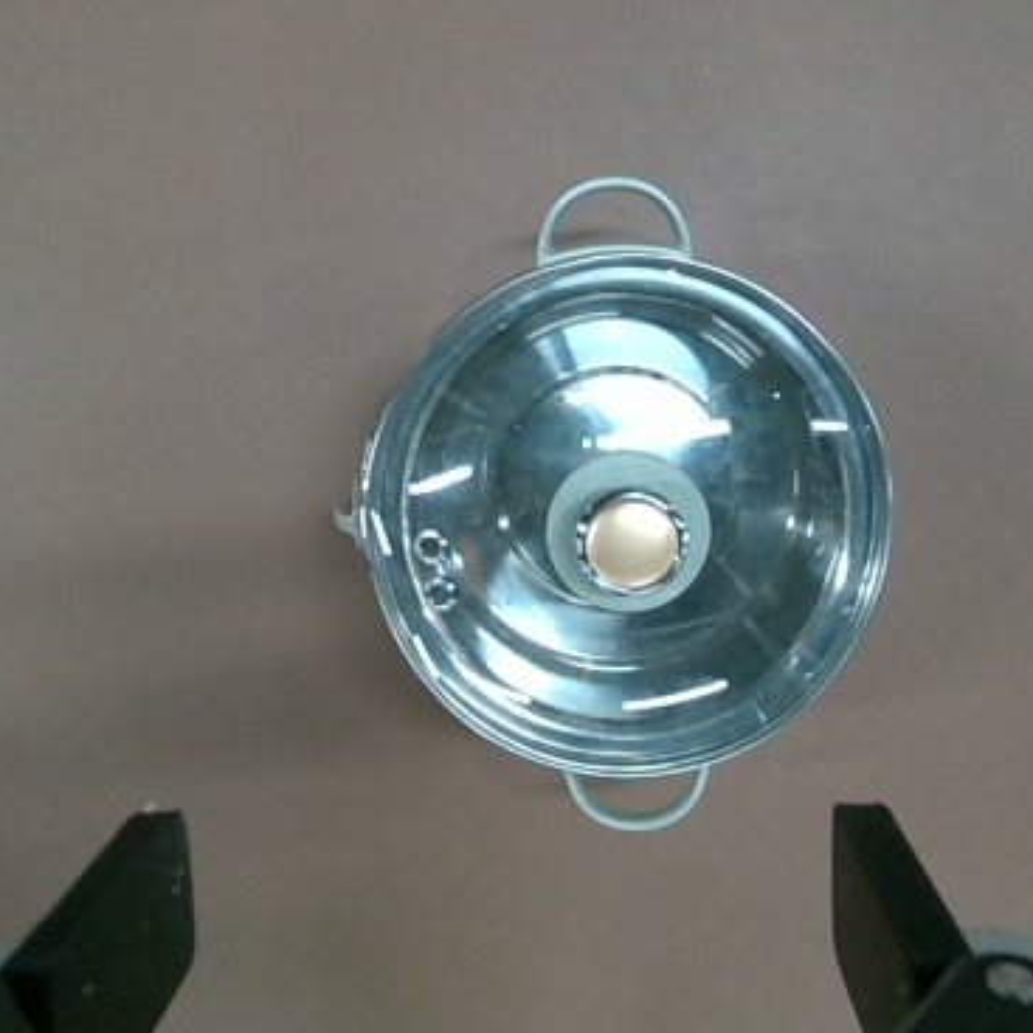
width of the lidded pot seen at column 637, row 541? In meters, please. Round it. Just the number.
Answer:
0.25
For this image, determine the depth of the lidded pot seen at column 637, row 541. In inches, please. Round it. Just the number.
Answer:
18
